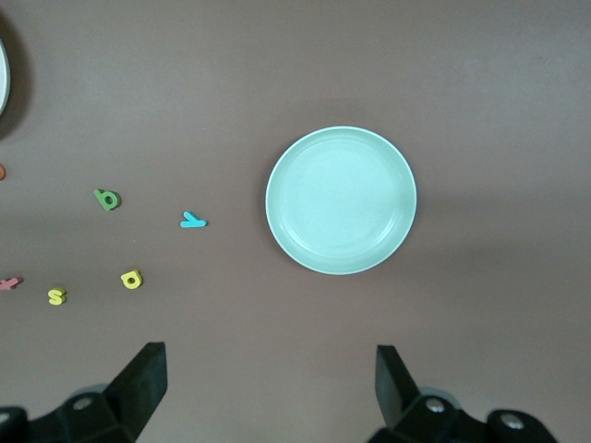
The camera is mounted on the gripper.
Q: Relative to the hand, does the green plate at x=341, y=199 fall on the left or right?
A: Right
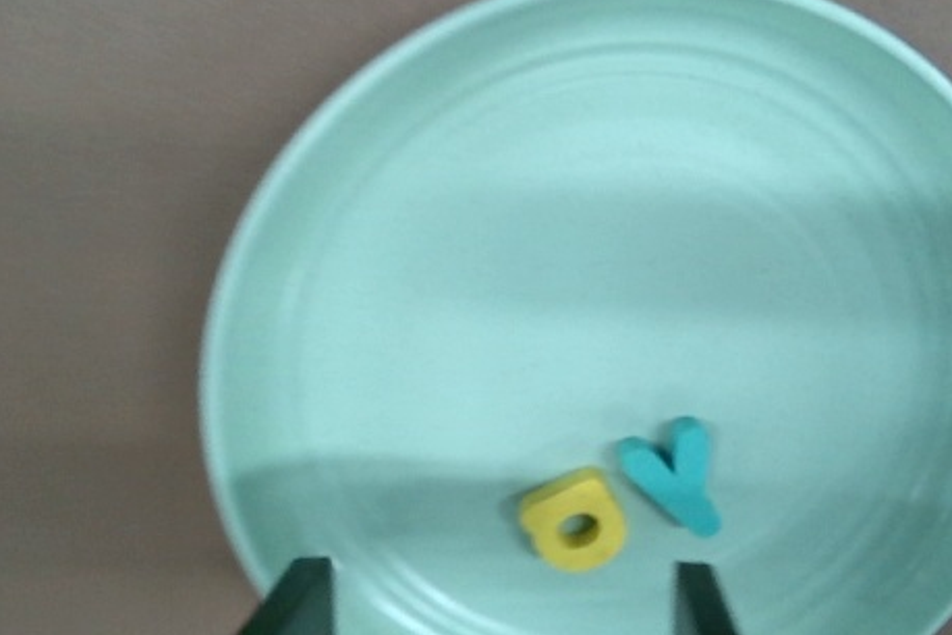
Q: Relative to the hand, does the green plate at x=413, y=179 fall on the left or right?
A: Left
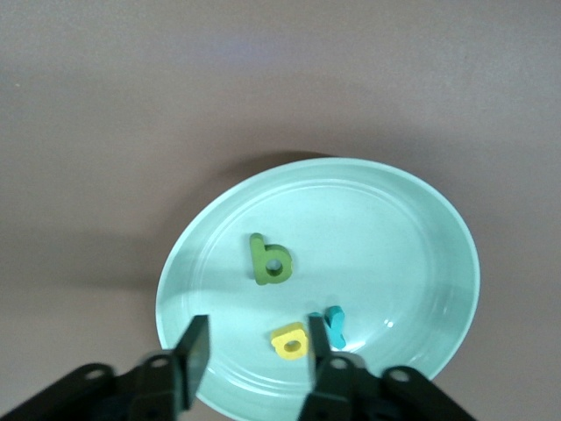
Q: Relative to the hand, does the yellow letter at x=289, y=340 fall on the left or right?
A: Right
